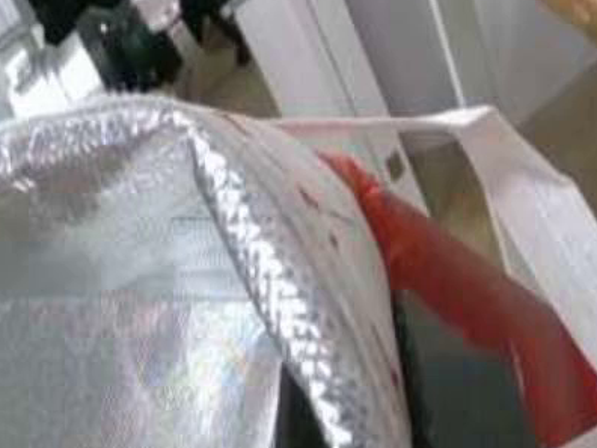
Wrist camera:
Looking through the camera, point (122, 122) is about 12.7 cm away.
The estimated depth of point (445, 293) from the camera is 16.2 cm.
Seen from the camera, of point (151, 79) and point (326, 56) the further one is point (326, 56).
Measured from the camera, point (575, 305) is 17.3 cm away.
Point (228, 168) sits 11.5 cm from the camera.
Point (558, 118) has a depth from the camera of 154.9 cm.
The segment joining point (326, 56) and point (558, 118) has a length of 52.3 cm.
